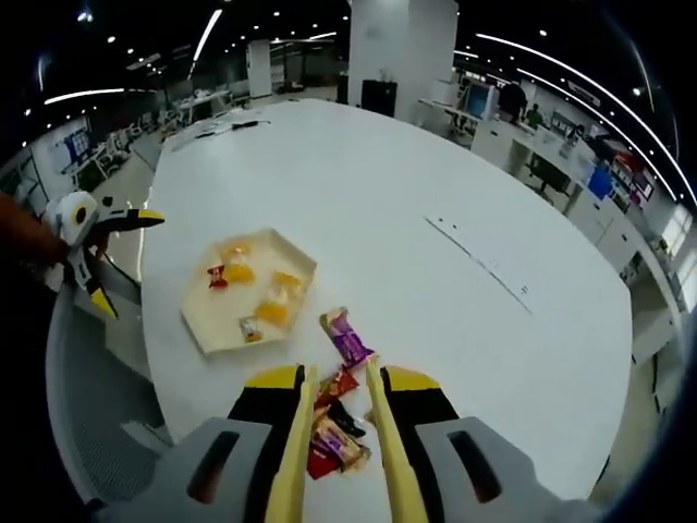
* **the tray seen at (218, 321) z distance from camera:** 29cm
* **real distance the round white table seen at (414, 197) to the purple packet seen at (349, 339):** 38cm
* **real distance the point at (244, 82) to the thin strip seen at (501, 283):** 637cm
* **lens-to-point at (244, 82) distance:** 388cm
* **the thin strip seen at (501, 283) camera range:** 35cm
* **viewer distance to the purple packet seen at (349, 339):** 27cm
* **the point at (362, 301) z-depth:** 33cm
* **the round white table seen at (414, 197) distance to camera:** 51cm
